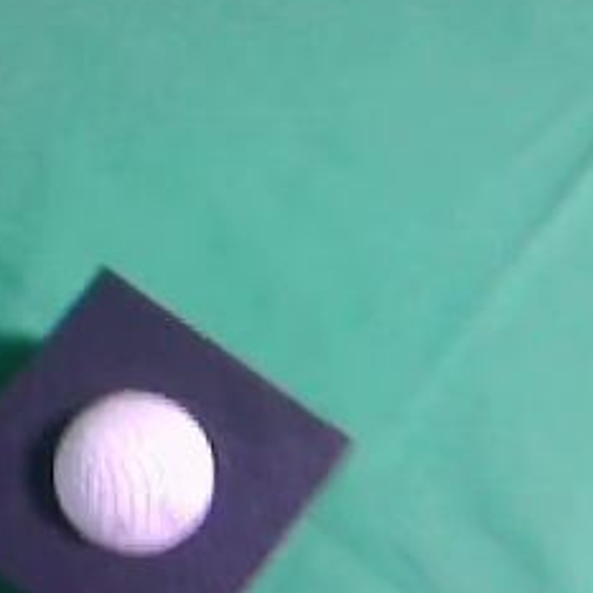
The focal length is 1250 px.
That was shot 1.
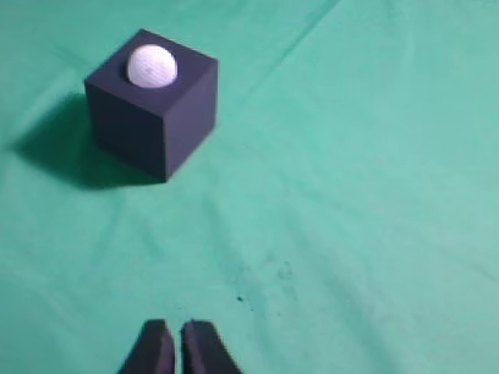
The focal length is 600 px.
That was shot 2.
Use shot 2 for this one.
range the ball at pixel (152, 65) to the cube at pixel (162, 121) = 49 mm.
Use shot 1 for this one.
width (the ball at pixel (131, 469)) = 40 mm.
